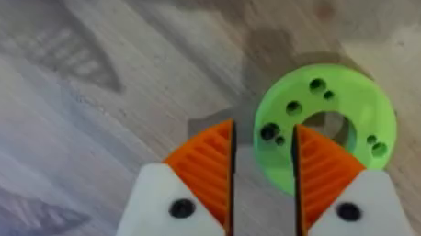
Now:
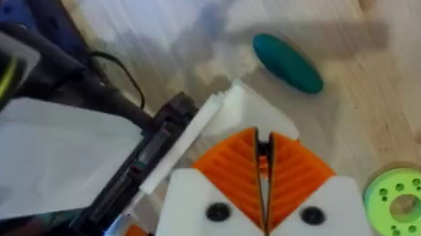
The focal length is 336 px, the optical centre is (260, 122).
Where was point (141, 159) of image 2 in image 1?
out of view
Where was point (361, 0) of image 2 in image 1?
out of view
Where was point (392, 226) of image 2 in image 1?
hidden
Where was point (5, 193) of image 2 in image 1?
out of view
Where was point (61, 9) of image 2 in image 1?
out of view
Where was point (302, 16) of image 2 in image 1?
out of view
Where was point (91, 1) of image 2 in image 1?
out of view
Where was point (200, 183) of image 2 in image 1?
on the gripper
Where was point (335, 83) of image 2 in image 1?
out of view
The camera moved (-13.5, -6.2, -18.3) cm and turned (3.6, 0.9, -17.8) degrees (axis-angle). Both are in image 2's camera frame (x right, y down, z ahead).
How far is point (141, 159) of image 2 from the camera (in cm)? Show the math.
Same point in image 1: out of view, so can't triangulate
Estimated depth ≈ 20.1 cm
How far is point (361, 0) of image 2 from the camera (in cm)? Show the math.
Same point in image 1: out of view, so can't triangulate
Estimated depth ≈ 35.6 cm
